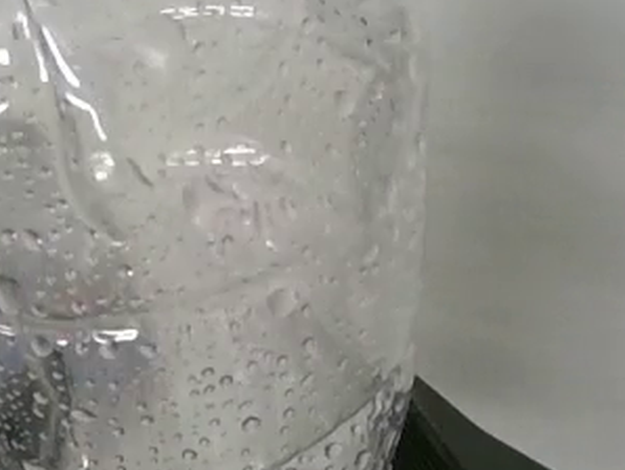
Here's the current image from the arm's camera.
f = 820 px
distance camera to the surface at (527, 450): 30.1 centimeters.
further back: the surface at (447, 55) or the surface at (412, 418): The surface at (447, 55).
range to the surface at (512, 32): 24.8 centimeters.
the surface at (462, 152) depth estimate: 26.6 centimeters.
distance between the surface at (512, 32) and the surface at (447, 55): 2.0 centimeters.
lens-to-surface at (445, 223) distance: 27.8 centimeters.
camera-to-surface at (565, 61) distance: 24.6 centimeters.
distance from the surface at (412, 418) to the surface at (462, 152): 16.1 centimeters.
